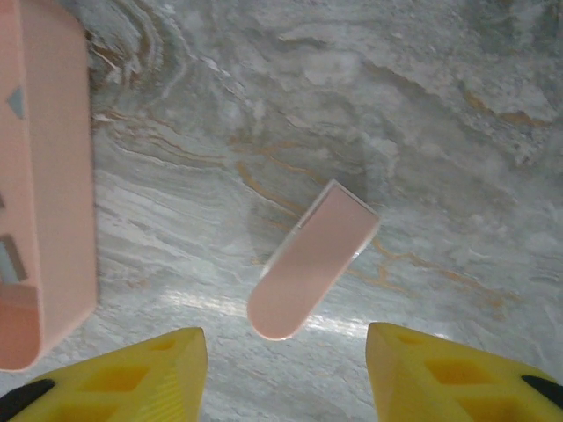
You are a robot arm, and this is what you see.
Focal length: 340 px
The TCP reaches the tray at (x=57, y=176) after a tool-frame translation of 10.3 centimetres to the left, 2.0 centimetres up and 7.8 centimetres forward.
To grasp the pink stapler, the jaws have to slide right.
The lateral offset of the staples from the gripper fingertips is 15.9 centimetres to the left.
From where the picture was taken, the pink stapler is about 12.6 centimetres away.
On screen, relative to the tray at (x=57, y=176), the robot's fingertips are lower.
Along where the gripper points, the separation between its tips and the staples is 9.7 centimetres.
